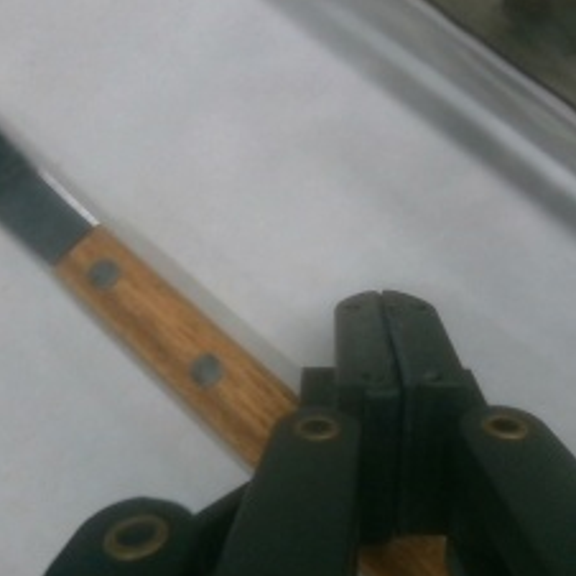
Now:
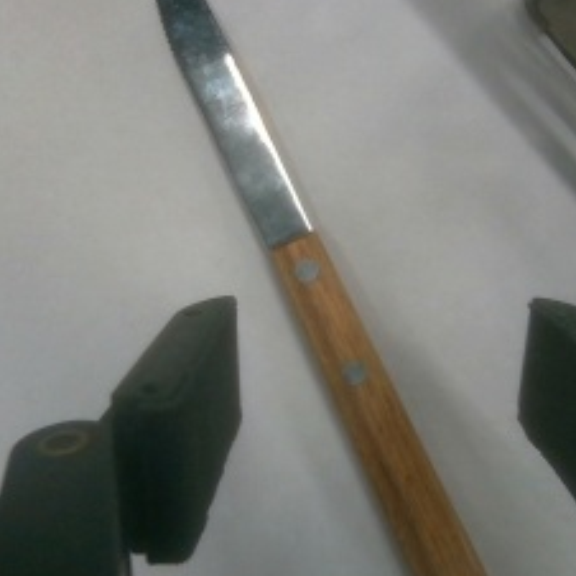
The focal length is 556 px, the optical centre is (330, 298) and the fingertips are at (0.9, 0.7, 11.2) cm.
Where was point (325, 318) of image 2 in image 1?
[146, 319]
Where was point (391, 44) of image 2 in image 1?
out of view
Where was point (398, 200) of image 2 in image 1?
[218, 169]
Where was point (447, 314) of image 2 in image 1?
[302, 294]
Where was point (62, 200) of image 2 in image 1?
out of view
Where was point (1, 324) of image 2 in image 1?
out of view
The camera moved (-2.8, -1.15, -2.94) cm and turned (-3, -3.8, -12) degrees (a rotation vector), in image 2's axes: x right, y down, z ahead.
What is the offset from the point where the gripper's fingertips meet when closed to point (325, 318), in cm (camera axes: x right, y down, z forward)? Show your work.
Match in image 1: (146, 319)
Lens distortion: small
Corrected for the turn = (146, 319) rotated by (3, 3.8, 12) degrees = (188, 256)
Parallax in x = 188 − 325 = -137 px
Pixels from centre = 188 − 330 = -142 px
Depth = (focal length × move right − pixels from centre × move ahead) ÷ parallax = (556 × (-2.8) − (-142) × (-2.94)) ÷ (-137) = (-1556.8 − 417.48) ÷ (-137) = -1974.28 ÷ (-137) = 14.4 cm
Right of the camera = (x − centre x) × depth ÷ focal length = (325 − 330) × 14.4 ÷ 556 = -0.1 cm
Down from the camera = (y − centre y) × depth ÷ focal length = (318 − 298) × 14.4 ÷ 556 = 0.5 cm
Offset = (right, down, depth) − fingertips = (-0.1, 0.5, 14.4) − (0.9, 0.7, 11.2) = (-1.0, -0.2, 3.2) cm
If I closed now, would that point be between the fingertips? no
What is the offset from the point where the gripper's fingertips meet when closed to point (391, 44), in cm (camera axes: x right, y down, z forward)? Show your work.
Match in image 1: out of view, so can't triangulate
Estimated depth ≈ 16.0 cm
Right of the camera = (x − centre x) × depth ÷ focal length = (391 − 330) × 16.0 ÷ 556 = 1.8 cm
Down from the camera = (y − centre y) × depth ÷ focal length = (44 − 298) × 16.0 ÷ 556 = -7.3 cm
Offset = (right, down, depth) − fingertips = (1.8, -7.3, 16.0) − (0.9, 0.7, 11.2) = (0.9, -8.0, 4.8) cm
If I closed now, would that point be between the fingertips? no
